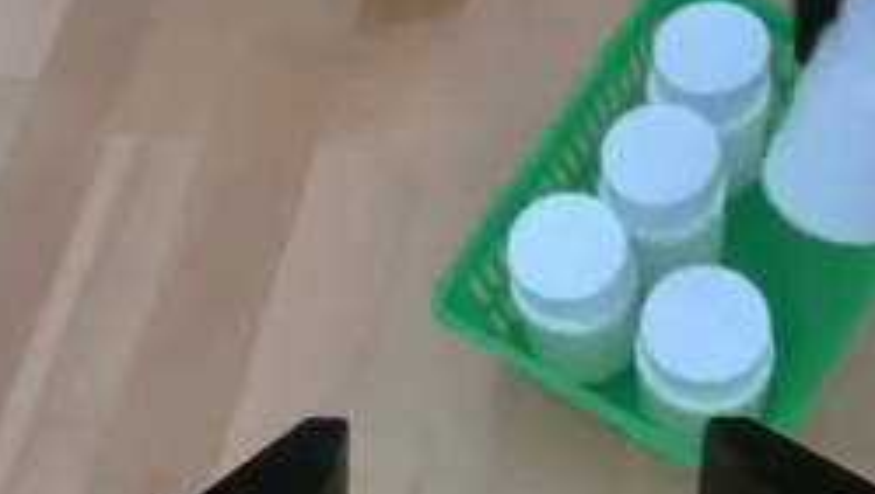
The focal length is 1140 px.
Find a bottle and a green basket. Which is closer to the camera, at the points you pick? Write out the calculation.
Bottle: pixel (572, 275), depth ≈ 33.7 cm
Green basket: pixel (820, 278), depth ≈ 39.0 cm
Depths: 33.7 < 39.0
Answer: bottle
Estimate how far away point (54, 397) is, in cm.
43.9
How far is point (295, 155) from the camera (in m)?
0.463
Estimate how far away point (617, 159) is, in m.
0.349
